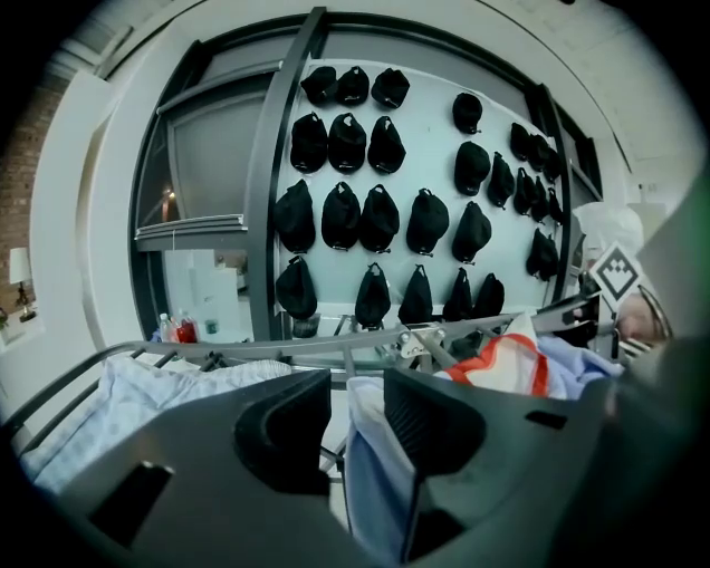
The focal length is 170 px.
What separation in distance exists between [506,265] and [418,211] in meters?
0.590

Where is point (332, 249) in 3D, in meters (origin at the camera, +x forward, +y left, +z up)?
(0.660, 0.091, 0.138)

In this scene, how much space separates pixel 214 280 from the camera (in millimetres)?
800

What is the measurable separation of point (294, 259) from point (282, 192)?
0.867 ft

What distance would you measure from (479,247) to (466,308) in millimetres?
273

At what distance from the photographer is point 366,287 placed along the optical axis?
64.4cm

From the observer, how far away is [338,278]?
684 millimetres

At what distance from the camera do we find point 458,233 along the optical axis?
627 mm

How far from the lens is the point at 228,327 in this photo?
0.877 metres

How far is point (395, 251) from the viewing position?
66.9 centimetres

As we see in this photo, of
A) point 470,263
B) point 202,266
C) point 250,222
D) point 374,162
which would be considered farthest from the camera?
point 202,266

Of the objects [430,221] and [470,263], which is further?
[470,263]

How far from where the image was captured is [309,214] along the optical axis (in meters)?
0.569

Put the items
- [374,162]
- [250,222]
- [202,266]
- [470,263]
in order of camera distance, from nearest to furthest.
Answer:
[250,222], [374,162], [470,263], [202,266]

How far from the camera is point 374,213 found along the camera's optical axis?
1.788 ft

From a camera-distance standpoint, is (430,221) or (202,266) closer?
(430,221)

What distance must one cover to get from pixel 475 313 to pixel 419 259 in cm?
38.8

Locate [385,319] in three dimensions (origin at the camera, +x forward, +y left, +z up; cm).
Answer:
(73.1, -13.6, -15.9)

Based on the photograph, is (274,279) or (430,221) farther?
(274,279)

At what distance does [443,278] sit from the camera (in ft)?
2.297

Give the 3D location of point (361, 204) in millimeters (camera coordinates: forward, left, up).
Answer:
(614, -23, 306)

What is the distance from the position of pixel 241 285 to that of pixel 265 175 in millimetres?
580

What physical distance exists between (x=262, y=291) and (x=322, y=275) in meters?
0.237
